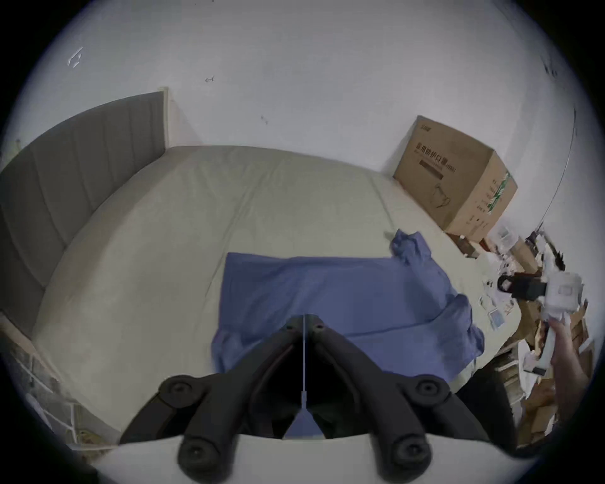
The spot at [182, 295]: less than 17 inches from camera? (yes/no)
yes
The spot at [264, 329] vs the spot at [336, 102]: is the first one farther from the camera? (yes/no)
no
The spot at [182, 295] and the spot at [314, 297]: distance, in inches? No need to be exact. Number only.
10
How far into the scene is the spot at [400, 245], counting from the camera, in inches? No need to be exact. Number only.
19
depth check: the spot at [314, 297] beyond the spot at [354, 144]? (yes/no)
no
What's the camera depth reading for the spot at [202, 222], in inches? No need to be exact. Number only.
16
Let me check the distance from the spot at [202, 222] to the spot at [264, 329]. Use inches. No need to be exact. Number only.
12
